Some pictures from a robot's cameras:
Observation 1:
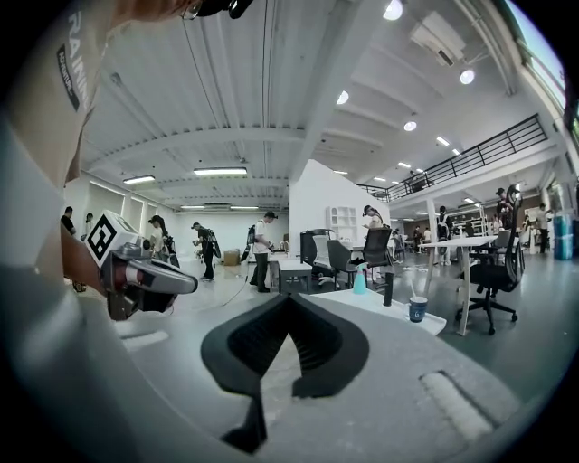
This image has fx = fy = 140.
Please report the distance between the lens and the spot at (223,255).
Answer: Around 5.16 metres
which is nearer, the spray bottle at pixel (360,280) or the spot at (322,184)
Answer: The spray bottle at pixel (360,280)
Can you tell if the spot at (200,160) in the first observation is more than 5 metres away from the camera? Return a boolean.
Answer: False
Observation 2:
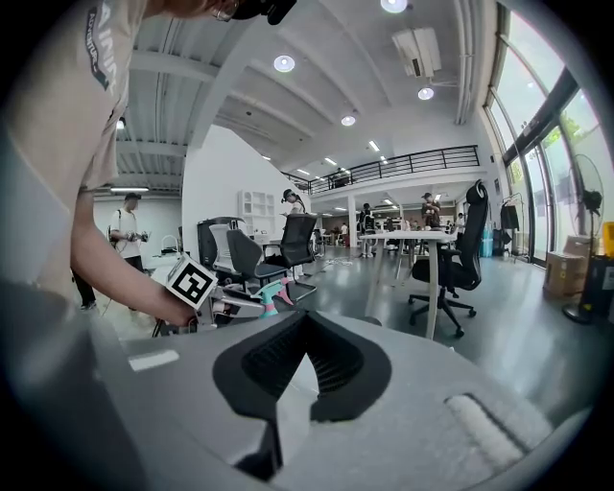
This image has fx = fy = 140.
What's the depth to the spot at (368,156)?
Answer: Around 6.94 metres
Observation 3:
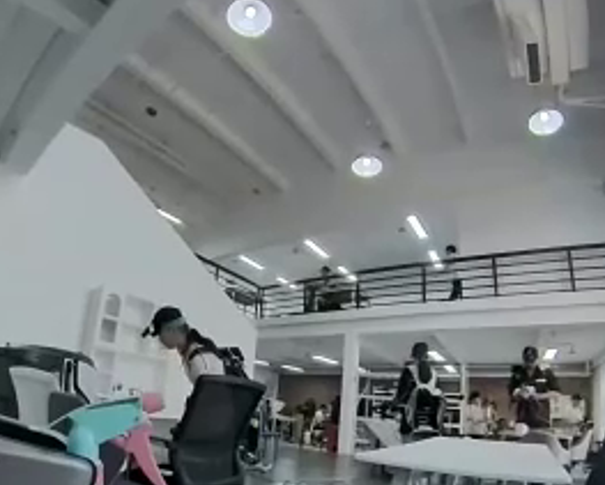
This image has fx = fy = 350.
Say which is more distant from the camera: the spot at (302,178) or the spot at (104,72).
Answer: The spot at (302,178)
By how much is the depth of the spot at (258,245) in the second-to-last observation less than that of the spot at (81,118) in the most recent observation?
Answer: 4.81 metres
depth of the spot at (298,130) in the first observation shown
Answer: Around 1.86 metres
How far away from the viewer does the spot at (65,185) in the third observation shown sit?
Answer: Around 3.07 metres
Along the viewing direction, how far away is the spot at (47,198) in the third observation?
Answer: Around 2.82 metres
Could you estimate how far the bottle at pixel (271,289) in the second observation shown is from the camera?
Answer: Around 0.32 metres
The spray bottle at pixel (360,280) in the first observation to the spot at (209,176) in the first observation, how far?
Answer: Around 4.09 metres
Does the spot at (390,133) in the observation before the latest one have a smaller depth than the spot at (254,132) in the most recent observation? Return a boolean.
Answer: True
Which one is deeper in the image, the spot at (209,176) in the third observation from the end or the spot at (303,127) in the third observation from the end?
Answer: The spot at (209,176) in the third observation from the end
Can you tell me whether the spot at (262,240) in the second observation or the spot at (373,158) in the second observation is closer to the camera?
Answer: The spot at (262,240) in the second observation
